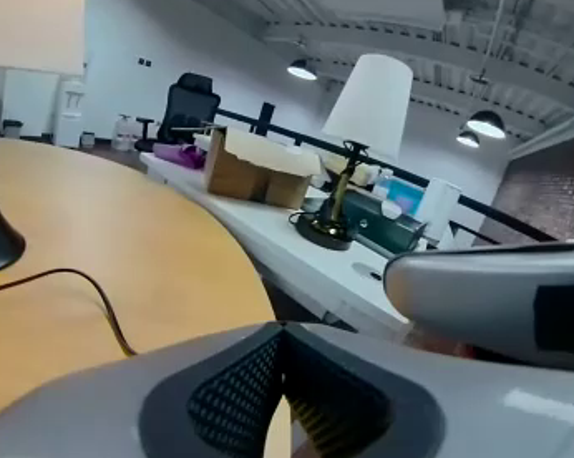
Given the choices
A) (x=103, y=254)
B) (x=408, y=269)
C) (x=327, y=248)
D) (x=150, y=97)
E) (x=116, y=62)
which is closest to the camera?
(x=408, y=269)

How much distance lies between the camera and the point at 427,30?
258.2 centimetres

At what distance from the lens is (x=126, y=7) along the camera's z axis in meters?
2.26

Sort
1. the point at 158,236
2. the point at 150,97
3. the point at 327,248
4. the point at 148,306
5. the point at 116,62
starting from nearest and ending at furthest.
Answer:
1. the point at 148,306
2. the point at 158,236
3. the point at 327,248
4. the point at 116,62
5. the point at 150,97

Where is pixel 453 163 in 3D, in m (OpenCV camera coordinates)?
(3.293, -1.220, 4.315)

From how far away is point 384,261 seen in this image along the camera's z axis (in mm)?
532

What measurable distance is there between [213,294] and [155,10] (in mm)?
4343

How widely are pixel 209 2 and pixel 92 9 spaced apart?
1928mm

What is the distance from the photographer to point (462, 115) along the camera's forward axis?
4.10 metres

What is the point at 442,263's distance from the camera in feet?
0.28

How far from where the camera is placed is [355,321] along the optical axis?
40.3 centimetres

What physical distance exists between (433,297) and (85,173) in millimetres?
648

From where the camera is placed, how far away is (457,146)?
13.887 ft

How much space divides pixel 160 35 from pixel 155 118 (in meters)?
1.33

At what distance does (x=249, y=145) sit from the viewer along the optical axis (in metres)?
0.52

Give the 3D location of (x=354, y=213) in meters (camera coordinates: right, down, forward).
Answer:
(0.172, -0.039, 0.628)

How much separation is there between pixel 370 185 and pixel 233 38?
441.1 cm

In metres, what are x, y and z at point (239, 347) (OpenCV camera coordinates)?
(-0.017, 0.044, 0.089)

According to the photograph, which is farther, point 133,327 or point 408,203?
point 408,203

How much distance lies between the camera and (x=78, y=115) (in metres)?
2.38

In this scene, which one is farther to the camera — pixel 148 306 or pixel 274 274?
pixel 274 274

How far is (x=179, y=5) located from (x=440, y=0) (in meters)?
3.60

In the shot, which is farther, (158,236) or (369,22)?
(369,22)
